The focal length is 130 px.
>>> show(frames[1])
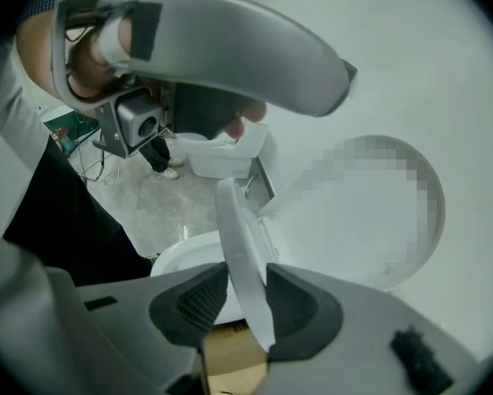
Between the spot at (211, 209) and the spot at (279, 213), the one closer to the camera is the spot at (279, 213).
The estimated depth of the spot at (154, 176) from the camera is 43.5 in.
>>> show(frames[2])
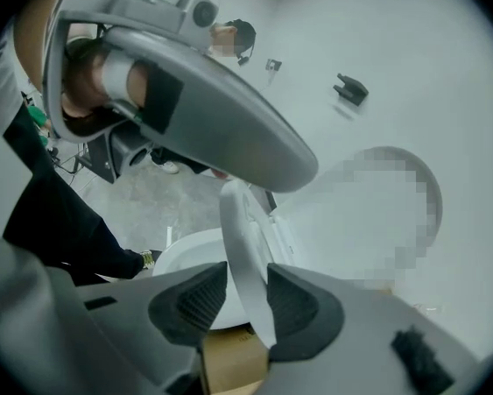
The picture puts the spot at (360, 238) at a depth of 12.1 in.
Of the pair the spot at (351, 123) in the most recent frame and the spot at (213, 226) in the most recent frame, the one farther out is the spot at (213, 226) in the most recent frame.
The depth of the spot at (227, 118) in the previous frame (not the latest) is 3.3 in.
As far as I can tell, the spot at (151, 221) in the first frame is 34.7 in from the camera.
